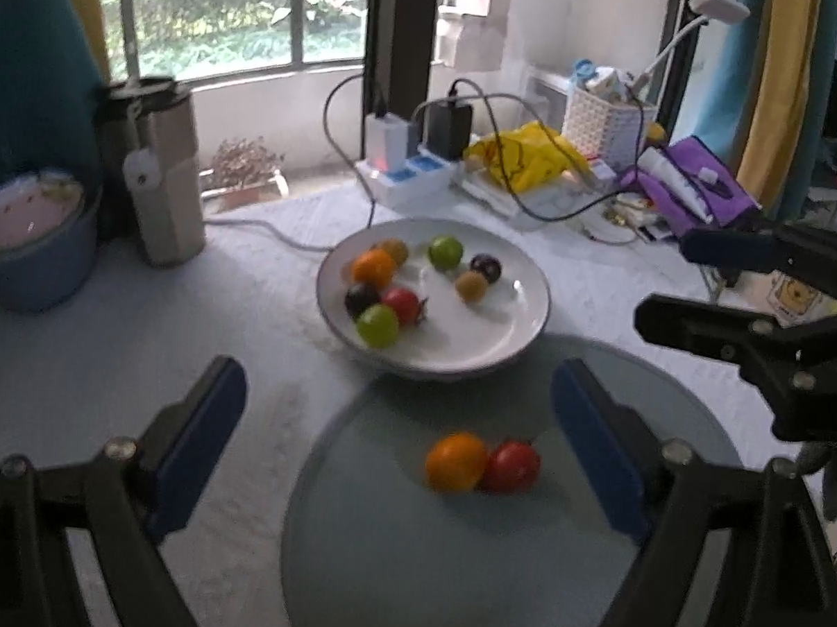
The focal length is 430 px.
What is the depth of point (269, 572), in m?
0.168
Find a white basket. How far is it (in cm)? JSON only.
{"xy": [597, 127], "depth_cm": 49.5}
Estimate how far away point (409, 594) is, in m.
0.164
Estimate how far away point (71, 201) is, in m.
0.300
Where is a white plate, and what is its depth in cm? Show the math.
Pixel: (462, 340)
Opposite edges: (317, 298), (550, 298)
Apparent span = 550 - 317 = 233 px
Physical span ≈ 17.4 cm
Distance = focal length × physical span / apparent span = 430 × 17.4 / 233 = 32.1 cm
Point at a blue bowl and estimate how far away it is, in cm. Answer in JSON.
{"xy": [30, 280], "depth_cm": 24.3}
